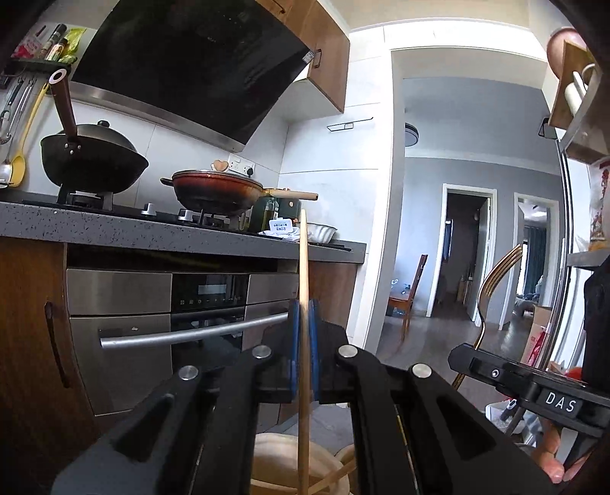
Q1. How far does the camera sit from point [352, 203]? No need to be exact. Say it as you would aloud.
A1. one hundred nine centimetres

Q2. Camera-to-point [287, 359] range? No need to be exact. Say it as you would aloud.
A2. eight centimetres

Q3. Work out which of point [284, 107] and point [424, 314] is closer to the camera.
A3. point [284, 107]

